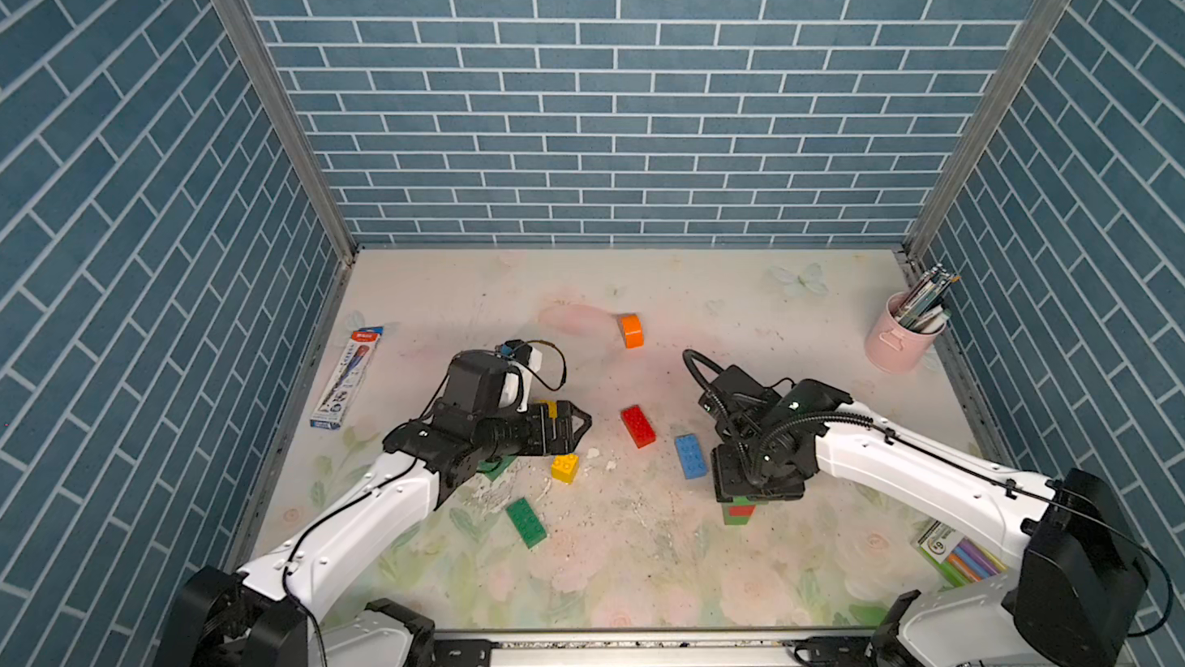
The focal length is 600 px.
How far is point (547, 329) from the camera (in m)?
1.113
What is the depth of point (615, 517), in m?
0.882
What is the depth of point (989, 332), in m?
1.048
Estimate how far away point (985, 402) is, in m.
1.061
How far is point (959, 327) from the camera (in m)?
1.143
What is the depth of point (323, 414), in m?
0.975
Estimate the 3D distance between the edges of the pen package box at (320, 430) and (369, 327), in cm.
20.1
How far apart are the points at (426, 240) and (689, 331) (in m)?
0.589
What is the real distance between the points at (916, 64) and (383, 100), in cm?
88.2
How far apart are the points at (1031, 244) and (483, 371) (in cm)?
86.8
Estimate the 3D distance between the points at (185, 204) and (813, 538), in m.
0.988
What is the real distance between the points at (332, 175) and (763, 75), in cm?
79.6
